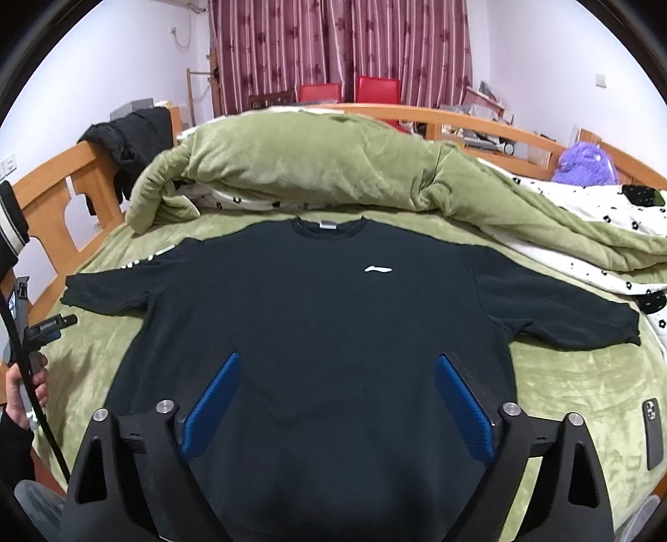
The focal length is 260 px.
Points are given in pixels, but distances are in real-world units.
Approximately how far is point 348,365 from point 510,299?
11.63 inches

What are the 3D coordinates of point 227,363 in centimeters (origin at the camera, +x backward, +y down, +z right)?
(-9.5, 3.3, -4.6)

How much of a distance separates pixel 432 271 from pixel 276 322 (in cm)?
27.5

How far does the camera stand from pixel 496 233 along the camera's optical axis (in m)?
0.517

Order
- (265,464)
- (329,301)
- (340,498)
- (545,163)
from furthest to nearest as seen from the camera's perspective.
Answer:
(545,163)
(329,301)
(265,464)
(340,498)

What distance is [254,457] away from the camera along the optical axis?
0.696ft

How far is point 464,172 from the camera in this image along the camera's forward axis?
53.5 centimetres

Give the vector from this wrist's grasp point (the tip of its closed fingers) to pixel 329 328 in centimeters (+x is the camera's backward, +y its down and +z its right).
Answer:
(-22.2, 2.5, -1.5)

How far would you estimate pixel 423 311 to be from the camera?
0.364 metres

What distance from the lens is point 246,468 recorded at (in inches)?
7.90

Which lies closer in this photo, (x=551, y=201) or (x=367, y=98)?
(x=551, y=201)

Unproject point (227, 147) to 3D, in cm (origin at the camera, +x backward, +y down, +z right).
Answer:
(-53.8, -34.5, -28.2)

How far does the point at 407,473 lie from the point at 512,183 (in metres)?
0.685

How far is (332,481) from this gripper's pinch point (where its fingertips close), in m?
0.170

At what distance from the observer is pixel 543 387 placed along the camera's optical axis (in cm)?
24.8

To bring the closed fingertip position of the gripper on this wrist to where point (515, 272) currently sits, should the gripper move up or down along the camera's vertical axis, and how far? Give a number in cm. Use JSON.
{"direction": "up", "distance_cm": 5.9}

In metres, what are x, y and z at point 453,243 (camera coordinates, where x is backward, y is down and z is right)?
(-0.494, -0.085, 0.237)

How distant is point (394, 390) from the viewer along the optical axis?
275mm

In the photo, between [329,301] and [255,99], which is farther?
[255,99]

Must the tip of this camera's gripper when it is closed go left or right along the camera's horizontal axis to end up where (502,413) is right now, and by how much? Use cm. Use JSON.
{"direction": "right", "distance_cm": 5.3}

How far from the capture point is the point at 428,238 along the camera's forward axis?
51.2 centimetres

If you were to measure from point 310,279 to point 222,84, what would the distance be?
2.411 metres

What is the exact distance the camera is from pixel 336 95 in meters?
1.648

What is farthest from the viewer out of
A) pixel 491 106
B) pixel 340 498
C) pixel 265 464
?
pixel 491 106

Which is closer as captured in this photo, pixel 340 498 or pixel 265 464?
pixel 340 498

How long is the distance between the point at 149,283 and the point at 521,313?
2.234 feet

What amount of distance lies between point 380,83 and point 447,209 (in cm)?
172.6
